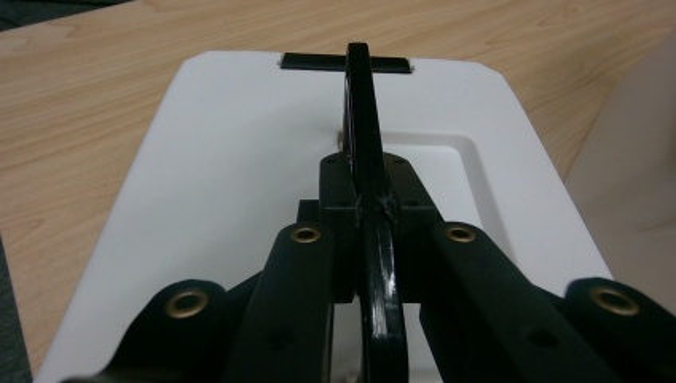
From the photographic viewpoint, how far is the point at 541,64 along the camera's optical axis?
344 millimetres

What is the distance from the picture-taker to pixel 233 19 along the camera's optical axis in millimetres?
320

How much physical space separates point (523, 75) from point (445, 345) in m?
0.341

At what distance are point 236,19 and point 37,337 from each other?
0.283 meters

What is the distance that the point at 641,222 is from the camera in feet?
0.650

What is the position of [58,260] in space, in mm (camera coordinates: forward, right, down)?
(215, -176, 43)

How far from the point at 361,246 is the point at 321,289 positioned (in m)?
0.024

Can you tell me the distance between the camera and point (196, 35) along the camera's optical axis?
0.307m

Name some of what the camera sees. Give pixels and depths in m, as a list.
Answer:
- thin black handle (362, 120): 0.109 m

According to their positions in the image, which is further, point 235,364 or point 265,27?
point 265,27

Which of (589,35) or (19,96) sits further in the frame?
(589,35)

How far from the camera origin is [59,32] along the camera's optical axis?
0.290m

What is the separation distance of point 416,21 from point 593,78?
7.37 inches

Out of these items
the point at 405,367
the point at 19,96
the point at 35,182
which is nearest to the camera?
the point at 405,367

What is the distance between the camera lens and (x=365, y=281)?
0.258ft

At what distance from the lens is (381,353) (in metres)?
0.070

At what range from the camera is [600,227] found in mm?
221

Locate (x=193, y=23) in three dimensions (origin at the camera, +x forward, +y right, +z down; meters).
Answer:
(0.312, -0.131, -0.153)
